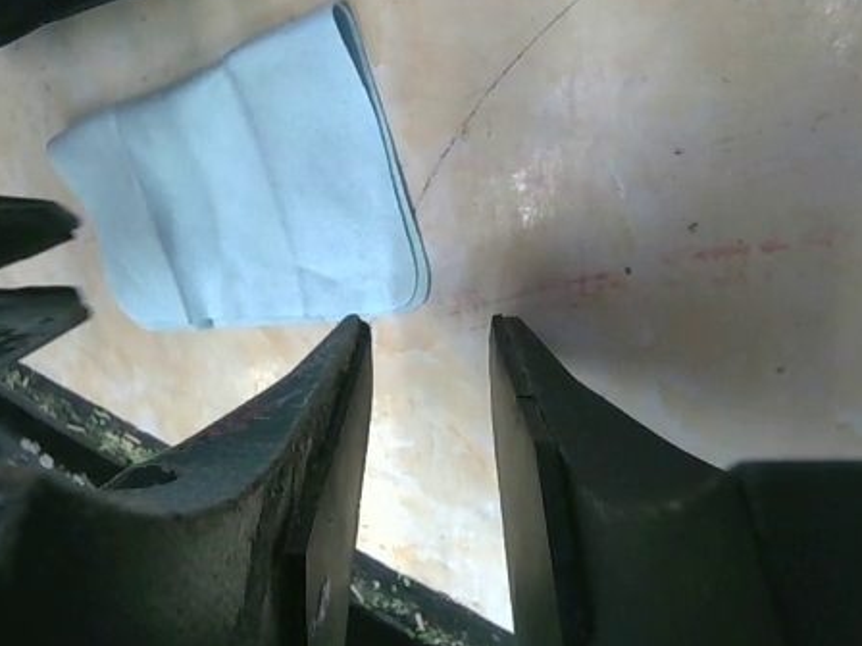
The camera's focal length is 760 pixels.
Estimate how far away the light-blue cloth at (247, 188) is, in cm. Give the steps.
Physical span ≈ 6.8 cm
Opposite edges: (196, 74), (307, 320)
Span in the image = √((307 − 196)² + (320 − 74)²) = 270 px
Distance = focal length × physical span ÷ span in the image = 760 × 6.8 ÷ 270 = 19.1 cm
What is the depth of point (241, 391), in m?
0.218
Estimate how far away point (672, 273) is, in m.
0.127
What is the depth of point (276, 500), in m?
0.067
